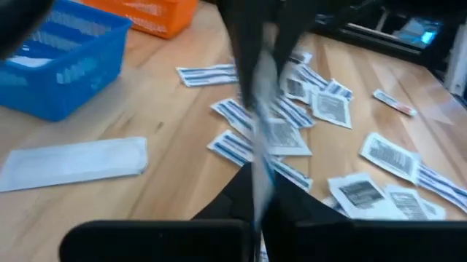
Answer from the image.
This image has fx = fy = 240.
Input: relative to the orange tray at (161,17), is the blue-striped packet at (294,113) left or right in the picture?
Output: right
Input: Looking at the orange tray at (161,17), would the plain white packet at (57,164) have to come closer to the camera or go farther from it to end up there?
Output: farther
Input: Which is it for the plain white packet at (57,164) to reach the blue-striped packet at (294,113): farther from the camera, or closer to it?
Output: farther
